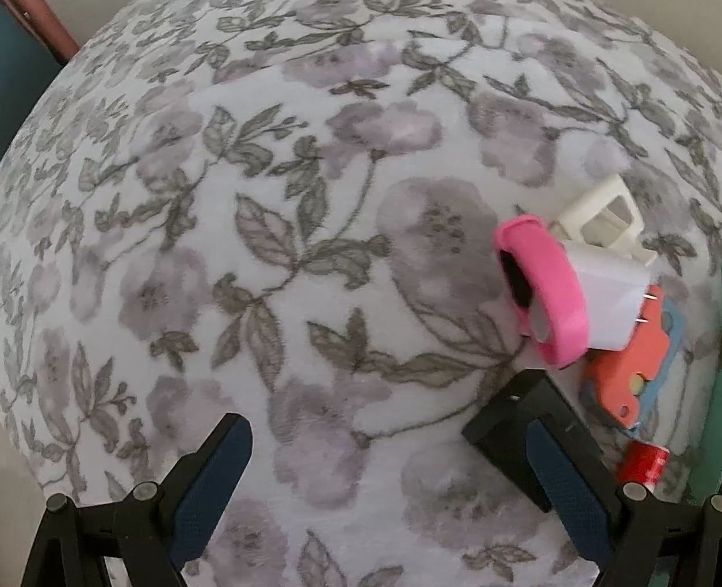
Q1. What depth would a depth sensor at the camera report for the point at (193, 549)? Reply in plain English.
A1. Approximately 63 millimetres.

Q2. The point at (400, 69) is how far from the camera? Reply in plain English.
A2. Somewhere near 203 millimetres.

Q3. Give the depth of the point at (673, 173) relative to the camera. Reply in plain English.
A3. 159 millimetres.

